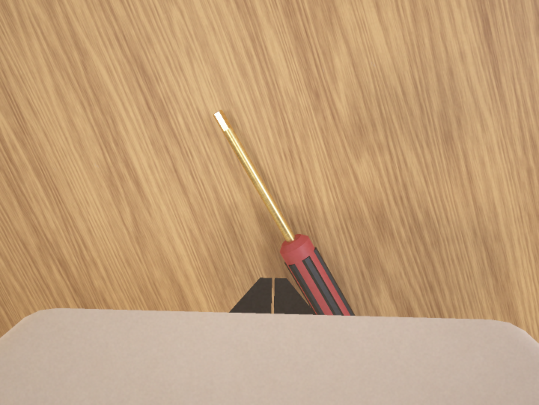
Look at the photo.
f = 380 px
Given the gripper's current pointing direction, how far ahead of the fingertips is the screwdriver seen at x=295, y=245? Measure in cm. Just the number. 3.6
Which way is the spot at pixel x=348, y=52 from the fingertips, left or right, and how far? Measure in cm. 3.7 to the right
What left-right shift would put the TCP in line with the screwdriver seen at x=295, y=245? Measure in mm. 11 to the right
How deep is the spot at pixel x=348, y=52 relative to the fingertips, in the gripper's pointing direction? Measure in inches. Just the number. 2.0
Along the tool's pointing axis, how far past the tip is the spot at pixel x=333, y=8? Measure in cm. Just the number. 5.3
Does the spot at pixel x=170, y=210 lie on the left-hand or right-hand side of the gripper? left
